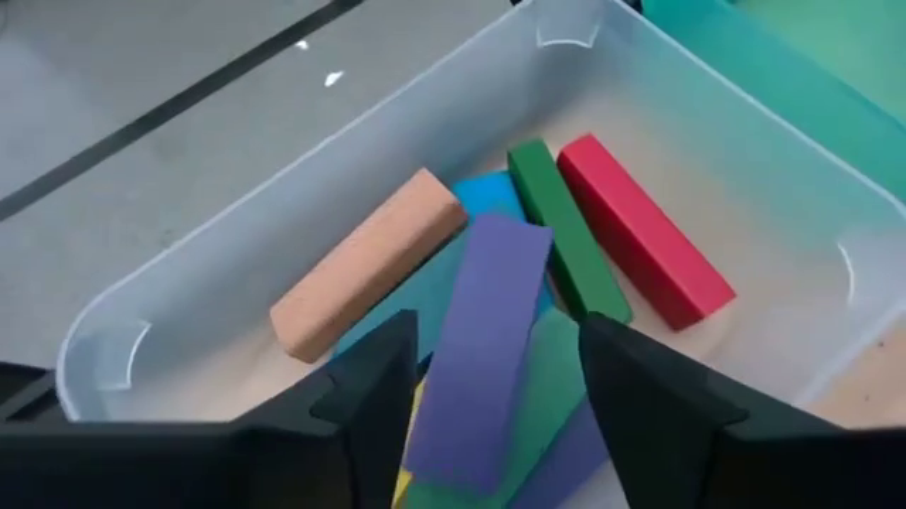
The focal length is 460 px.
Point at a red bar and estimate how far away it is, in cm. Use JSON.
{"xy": [677, 280], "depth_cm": 14.7}
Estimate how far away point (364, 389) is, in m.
0.068
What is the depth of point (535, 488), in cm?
13.2
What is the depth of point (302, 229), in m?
0.147
